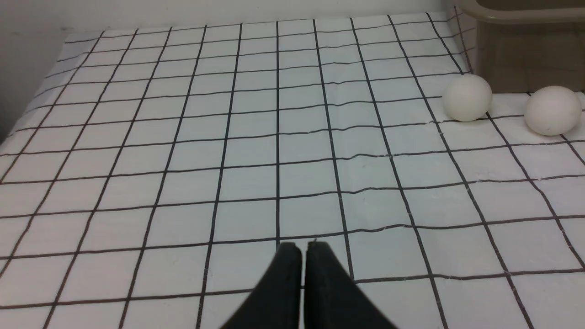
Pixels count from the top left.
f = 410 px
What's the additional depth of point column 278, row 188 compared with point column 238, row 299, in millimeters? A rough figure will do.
68 mm
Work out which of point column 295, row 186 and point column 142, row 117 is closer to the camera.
Point column 295, row 186
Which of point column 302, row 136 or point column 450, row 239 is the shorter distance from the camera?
Point column 450, row 239
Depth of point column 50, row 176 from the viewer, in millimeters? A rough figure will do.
358 mm
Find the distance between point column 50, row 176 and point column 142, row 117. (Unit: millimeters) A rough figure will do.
100 mm
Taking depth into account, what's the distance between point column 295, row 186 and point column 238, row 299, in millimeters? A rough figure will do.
103 mm
